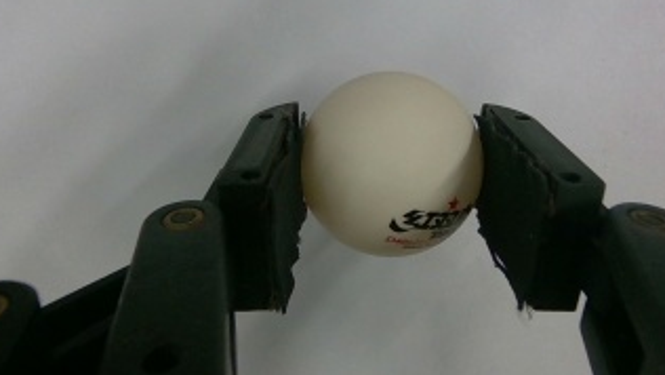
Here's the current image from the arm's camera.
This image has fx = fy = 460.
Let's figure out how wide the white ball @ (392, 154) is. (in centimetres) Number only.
3.2
